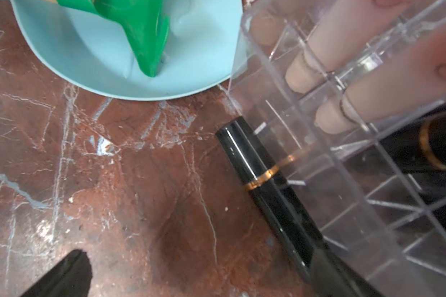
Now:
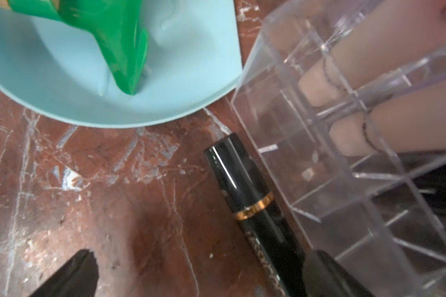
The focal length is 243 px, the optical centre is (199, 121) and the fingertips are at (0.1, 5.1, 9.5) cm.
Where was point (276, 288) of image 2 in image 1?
[283, 241]
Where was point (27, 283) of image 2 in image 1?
[69, 233]
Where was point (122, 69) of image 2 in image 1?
[145, 55]
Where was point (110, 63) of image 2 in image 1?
[135, 50]
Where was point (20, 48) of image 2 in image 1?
[61, 37]
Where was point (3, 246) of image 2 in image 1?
[48, 203]
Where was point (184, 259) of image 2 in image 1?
[202, 212]
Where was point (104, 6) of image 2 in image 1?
[131, 3]
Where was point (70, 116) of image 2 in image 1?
[104, 90]
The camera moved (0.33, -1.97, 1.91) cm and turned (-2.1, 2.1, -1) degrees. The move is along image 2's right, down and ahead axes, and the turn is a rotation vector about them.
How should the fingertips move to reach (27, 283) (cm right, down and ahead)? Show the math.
In image 1: (69, 233)
Lens distortion: small
With the camera's turn undone = (69, 233) rotated by (2.1, -2.1, 1) degrees = (58, 222)
Shift in y = 222 − 283 = -61 px
Pixels from centre = 222 − 121 = 101 px
Depth = (focal length × move down − pixels from centre × move ahead) ÷ shift = (243 × (-1.97) − 101 × 1.91) ÷ (-61) = (-478.71 − 192.91) ÷ (-61) = -671.62 ÷ (-61) = 11.0 cm
Right of the camera ≈ -7.8 cm
Down from the camera ≈ 6.8 cm
Offset = (right, down, depth) − fingertips = (-7.8, 6.8, 11.0) − (0.1, 5.1, 9.5) = (-7.9, 1.7, 1.5) cm
Between the fingers? no
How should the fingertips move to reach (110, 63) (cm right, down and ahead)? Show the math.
In image 1: (135, 50)
Lens distortion: small
With the camera's turn undone = (135, 50) rotated by (2.1, -2.1, 1) degrees = (126, 38)
Shift in y = 38 − 63 = -25 px
Pixels from centre = 38 − 121 = -83 px
Depth = (focal length × move down − pixels from centre × move ahead) ÷ shift = (243 × (-1.97) − (-83) × 1.91) ÷ (-25) = (-478.71 − (-158.53)) ÷ (-25) = -320.18 ÷ (-25) = 12.8 cm
Right of the camera ≈ -4.7 cm
Down from the camera ≈ -2.8 cm
Offset = (right, down, depth) − fingertips = (-4.7, -2.8, 12.8) − (0.1, 5.1, 9.5) = (-4.8, -7.9, 3.3) cm
Between the fingers? no
